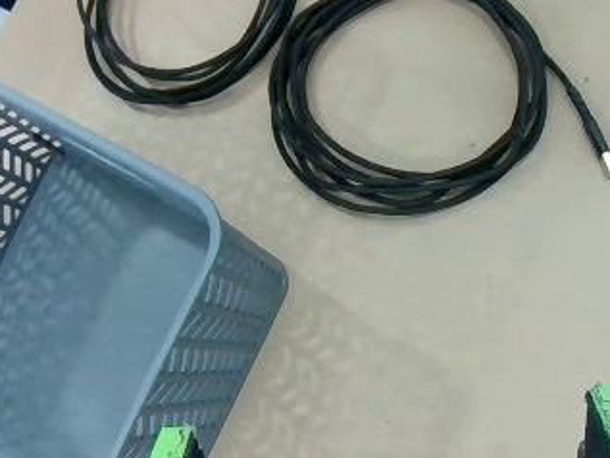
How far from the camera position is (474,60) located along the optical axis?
412mm

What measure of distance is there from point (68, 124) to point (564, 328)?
0.936ft

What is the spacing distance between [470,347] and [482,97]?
150 millimetres

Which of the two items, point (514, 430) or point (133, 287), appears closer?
point (514, 430)

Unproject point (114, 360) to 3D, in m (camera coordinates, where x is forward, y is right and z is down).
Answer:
(0.446, -0.127, 0.087)

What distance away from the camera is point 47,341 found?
0.460 m

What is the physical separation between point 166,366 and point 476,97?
0.239 m

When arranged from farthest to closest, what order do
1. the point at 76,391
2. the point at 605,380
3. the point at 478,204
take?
the point at 76,391 → the point at 478,204 → the point at 605,380

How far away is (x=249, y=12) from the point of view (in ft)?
1.507

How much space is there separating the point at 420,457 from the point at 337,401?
0.056 meters

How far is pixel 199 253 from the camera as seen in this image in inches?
17.62

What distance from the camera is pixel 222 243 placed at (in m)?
0.306

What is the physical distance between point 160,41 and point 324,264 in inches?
7.67

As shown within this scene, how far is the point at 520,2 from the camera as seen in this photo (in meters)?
0.414

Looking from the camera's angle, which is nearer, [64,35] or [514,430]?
[514,430]

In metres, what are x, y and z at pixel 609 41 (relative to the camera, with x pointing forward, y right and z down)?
(0.397, 0.189, -0.118)

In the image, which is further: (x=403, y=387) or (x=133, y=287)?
(x=133, y=287)

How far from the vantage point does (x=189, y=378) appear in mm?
346

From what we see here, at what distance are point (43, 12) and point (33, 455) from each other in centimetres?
32.4

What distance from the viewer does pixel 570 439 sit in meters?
0.356

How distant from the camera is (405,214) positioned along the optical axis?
39.7cm

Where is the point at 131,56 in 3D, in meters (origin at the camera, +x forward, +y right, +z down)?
(0.472, -0.123, -0.120)

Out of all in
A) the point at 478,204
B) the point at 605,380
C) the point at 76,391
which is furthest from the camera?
the point at 76,391
